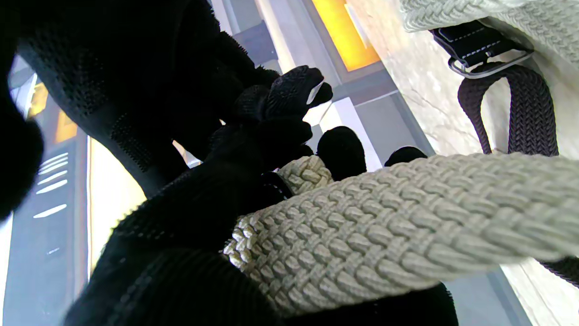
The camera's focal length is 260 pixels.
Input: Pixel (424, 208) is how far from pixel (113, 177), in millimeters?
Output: 596 mm
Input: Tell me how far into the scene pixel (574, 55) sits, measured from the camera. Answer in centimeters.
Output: Maybe 15.5 cm.
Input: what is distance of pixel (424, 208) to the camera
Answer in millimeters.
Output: Depth: 61 mm.
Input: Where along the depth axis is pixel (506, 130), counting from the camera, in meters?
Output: Roughly 0.240 m.
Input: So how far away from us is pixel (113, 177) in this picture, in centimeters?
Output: I'd estimate 51.2 cm.
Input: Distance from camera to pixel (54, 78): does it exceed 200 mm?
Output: no
